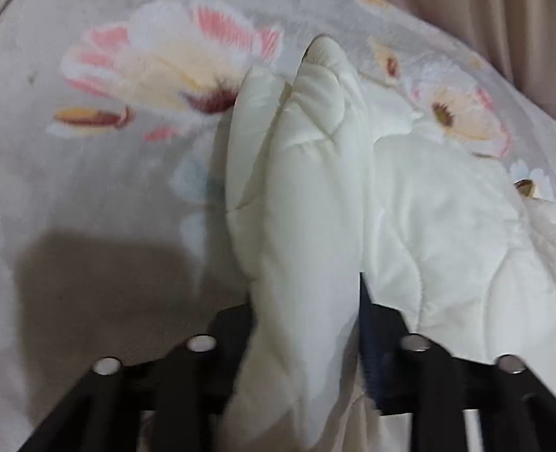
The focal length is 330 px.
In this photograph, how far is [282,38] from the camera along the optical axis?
0.27m

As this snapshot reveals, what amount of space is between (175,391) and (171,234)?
11.0 centimetres

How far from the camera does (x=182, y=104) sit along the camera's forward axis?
0.679 ft

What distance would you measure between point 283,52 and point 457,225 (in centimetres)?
21.4

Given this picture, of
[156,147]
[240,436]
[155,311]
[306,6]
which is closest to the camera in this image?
[240,436]

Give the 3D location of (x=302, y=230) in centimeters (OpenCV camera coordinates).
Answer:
(0.7, 0.1, 9.6)

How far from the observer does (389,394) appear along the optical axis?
0.221ft

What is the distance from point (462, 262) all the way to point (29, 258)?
212 millimetres

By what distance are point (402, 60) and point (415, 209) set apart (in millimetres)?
271

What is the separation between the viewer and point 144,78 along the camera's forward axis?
204 millimetres

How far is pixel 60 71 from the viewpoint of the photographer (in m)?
0.18

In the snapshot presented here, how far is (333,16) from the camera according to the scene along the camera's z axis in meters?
0.33

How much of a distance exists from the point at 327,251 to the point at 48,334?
0.13 metres

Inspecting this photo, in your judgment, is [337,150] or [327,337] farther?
[337,150]

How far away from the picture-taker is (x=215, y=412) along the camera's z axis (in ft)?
0.24

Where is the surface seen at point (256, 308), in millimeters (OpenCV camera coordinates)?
(-6, 24, 93)

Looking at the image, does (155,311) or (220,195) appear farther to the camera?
(220,195)

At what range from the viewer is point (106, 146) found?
172mm

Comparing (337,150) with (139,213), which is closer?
(337,150)

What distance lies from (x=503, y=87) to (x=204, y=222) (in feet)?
1.71

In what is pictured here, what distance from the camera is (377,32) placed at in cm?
34.8

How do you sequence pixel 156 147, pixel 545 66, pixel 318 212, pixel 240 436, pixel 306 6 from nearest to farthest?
pixel 240 436 → pixel 318 212 → pixel 156 147 → pixel 306 6 → pixel 545 66

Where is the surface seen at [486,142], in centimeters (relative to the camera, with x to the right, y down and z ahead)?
(25.7, -10.1, 33.7)
